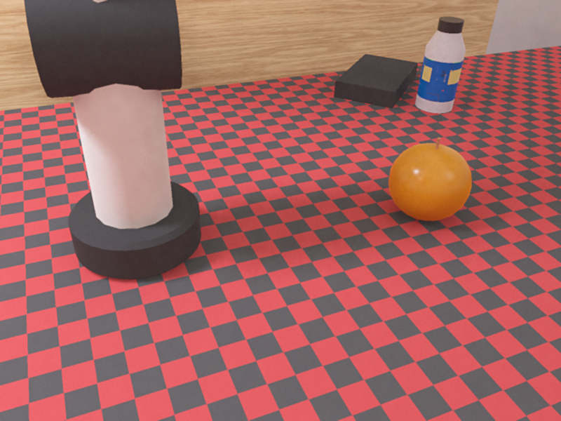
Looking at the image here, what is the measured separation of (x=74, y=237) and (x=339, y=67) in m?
0.754

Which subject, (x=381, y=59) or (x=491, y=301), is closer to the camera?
(x=491, y=301)

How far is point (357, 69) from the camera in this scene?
2.414 ft

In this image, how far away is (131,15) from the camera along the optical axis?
30.3 centimetres

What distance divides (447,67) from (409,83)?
0.356 ft

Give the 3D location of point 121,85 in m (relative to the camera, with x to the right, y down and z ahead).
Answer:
(-0.100, -0.079, 0.328)

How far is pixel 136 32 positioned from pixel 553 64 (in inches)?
30.86

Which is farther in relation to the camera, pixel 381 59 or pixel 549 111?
pixel 381 59

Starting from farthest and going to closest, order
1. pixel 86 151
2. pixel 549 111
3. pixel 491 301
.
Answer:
1. pixel 549 111
2. pixel 491 301
3. pixel 86 151

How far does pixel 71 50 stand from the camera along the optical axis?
299mm

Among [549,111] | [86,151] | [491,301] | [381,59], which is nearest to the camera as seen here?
[86,151]

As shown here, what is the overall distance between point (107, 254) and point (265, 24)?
2.157 ft

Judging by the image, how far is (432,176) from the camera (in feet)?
1.407

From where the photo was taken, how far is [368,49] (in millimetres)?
1026

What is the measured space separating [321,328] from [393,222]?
14.9cm

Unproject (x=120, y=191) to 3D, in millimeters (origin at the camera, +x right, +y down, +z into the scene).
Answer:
(-114, -14, 369)

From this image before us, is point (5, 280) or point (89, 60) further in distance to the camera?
point (5, 280)

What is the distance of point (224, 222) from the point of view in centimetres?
45.8

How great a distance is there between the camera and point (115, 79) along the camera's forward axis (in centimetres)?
32.1

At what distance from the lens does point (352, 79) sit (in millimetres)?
702

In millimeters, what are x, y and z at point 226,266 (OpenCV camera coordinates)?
(-43, 44, 409)

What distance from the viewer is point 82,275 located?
39.5cm

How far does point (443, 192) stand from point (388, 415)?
0.199 metres
